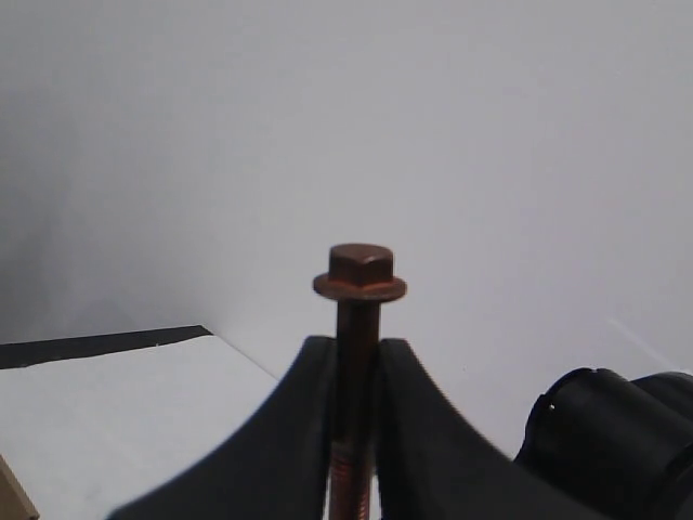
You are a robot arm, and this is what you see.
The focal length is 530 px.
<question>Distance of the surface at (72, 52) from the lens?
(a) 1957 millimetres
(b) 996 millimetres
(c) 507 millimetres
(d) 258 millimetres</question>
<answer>(b)</answer>
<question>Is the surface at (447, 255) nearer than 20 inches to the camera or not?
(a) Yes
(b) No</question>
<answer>(b)</answer>
